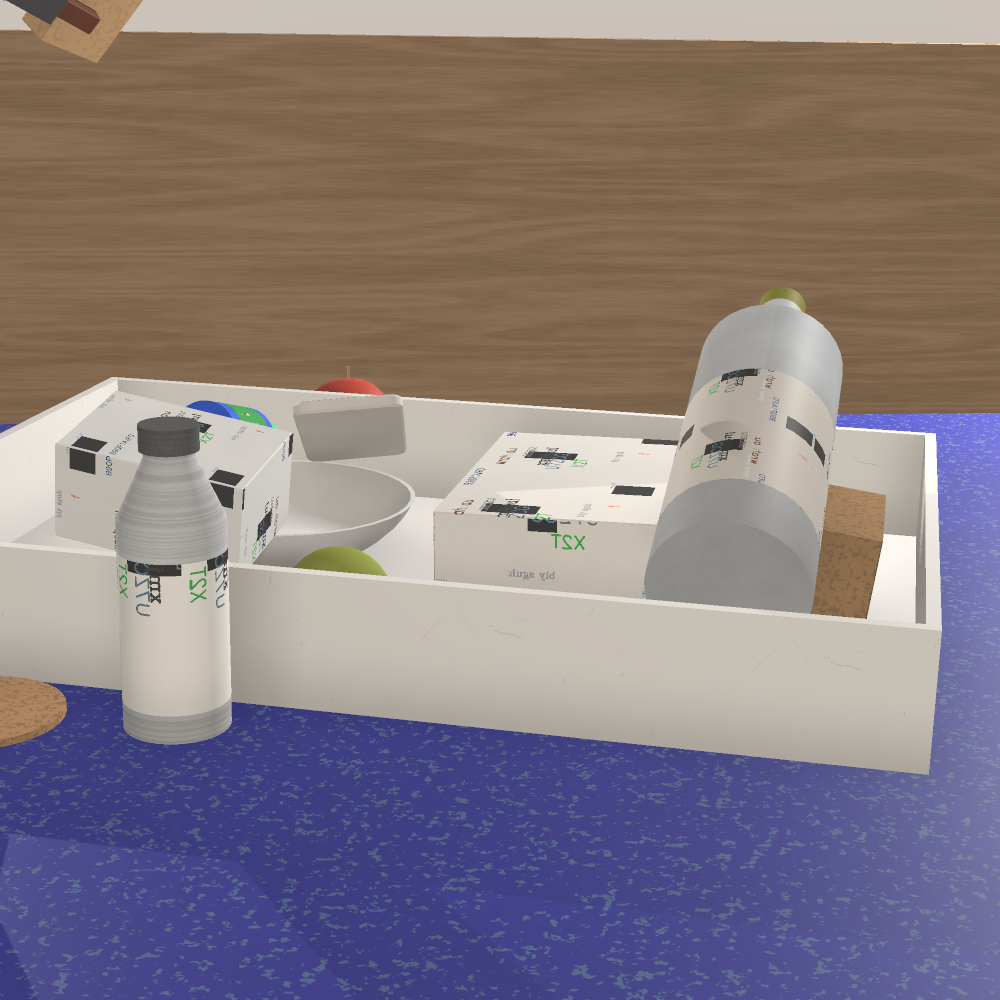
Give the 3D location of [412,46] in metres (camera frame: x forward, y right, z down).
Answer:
(1.642, -0.078, -0.402)

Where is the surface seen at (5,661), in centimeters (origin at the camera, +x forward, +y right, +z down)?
(100.1, -26.7, 8.7)

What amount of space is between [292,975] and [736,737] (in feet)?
0.961

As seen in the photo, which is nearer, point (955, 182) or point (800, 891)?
point (800, 891)

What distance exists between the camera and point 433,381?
1.730m

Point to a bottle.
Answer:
(173, 592)

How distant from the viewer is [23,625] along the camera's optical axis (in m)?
0.992

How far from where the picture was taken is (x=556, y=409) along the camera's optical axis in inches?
51.44

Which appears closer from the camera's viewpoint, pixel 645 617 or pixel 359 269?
pixel 645 617

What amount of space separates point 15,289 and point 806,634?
0.991 m

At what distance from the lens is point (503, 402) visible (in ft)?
5.722

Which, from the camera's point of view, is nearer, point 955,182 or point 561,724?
point 561,724

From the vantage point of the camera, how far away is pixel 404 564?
1.195m

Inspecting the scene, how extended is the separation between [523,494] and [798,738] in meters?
0.290

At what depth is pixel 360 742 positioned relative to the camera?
3.051 ft

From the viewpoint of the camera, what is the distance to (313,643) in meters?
0.958

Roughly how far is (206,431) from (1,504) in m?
0.192

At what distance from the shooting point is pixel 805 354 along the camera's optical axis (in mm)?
1085
